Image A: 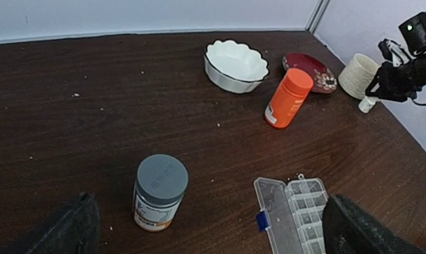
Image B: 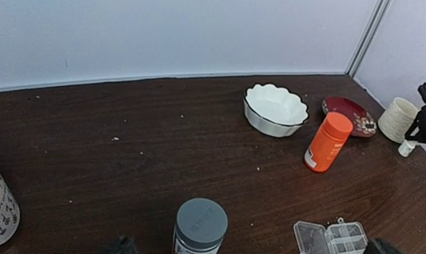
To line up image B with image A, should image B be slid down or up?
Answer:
up
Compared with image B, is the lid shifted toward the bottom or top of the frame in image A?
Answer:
top
